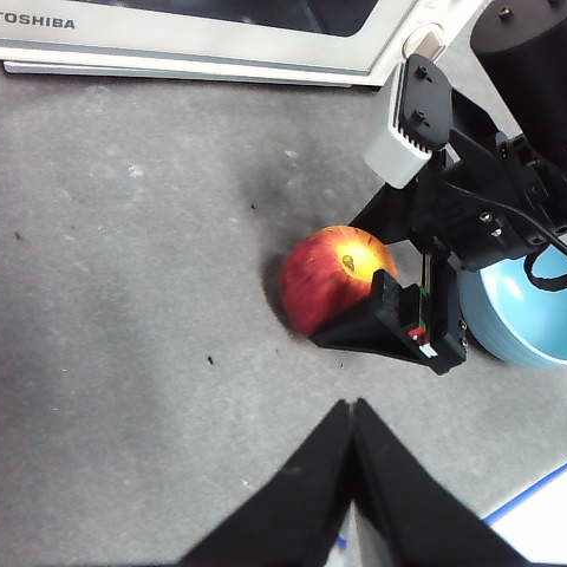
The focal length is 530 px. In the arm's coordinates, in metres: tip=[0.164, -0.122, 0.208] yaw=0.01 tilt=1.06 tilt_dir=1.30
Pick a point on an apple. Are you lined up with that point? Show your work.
Apple: pixel (333, 278)
Where the gripper would land if it went straight down: (180, 556)
Offset right in the picture ≈ 0.048 m
Offset up in the picture ≈ 0.142 m
Picture right, in the arm's axes = (cos(yaw), sin(yaw)) = (cos(0.01), sin(0.01)) = (1.000, 0.010)
Picture up, in the arm's axes = (-sin(yaw), cos(yaw)) = (-0.010, 1.000)
Move = offset right * picture right + offset up * picture up = 0.048 * (1.000, 0.010) + 0.142 * (-0.010, 1.000) = (0.047, 0.142) m
Goal = tip + move = (0.164, -0.122) + (0.047, 0.142) = (0.211, 0.020) m
Length of the move = sqrt(0.047^2 + 0.142^2) = 0.150 m
Lined up (within 0.02 m)? 0.150 >= 0.02, so no
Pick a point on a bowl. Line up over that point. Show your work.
Bowl: pixel (533, 312)
Where the gripper would land if it went straight down: (180, 556)
Offset right in the picture ≈ 0.259 m
Offset up in the picture ≈ 0.206 m
Picture right, in the arm's axes = (cos(yaw), sin(yaw)) = (cos(0.01), sin(0.01)) = (1.000, 0.010)
Picture up, in the arm's axes = (-sin(yaw), cos(yaw)) = (-0.010, 1.000)
Move = offset right * picture right + offset up * picture up = 0.259 * (1.000, 0.010) + 0.206 * (-0.010, 1.000) = (0.257, 0.209) m
Goal = tip + move = (0.164, -0.122) + (0.257, 0.209) = (0.421, 0.087) m
Length of the move = sqrt(0.257^2 + 0.209^2) = 0.331 m
Already lined up (within 0.02 m)? 0.331 >= 0.02, so no
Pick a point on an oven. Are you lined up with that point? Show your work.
Oven: pixel (191, 36)
Where the gripper would land if it went straight down: (180, 556)
Offset right in the picture ≈ -0.065 m, ignoring height (the point only appears right of the landing spot because of the viewpoint)
Offset up in the picture ≈ 0.299 m
Picture right, in the arm's axes = (cos(yaw), sin(yaw)) = (cos(0.01), sin(0.01)) = (1.000, 0.010)
Picture up, in the arm's axes = (-sin(yaw), cos(yaw)) = (-0.010, 1.000)
Move = offset right * picture right + offset up * picture up = -0.065 * (1.000, 0.010) + 0.299 * (-0.010, 1.000) = (-0.068, 0.298) m
Goal = tip + move = (0.164, -0.122) + (-0.068, 0.298) = (0.096, 0.176) m
Length of the move = sqrt((-0.068)^2 + 0.298^2) = 0.306 m
Lined up (within 0.02 m)? 0.306 >= 0.02, so no
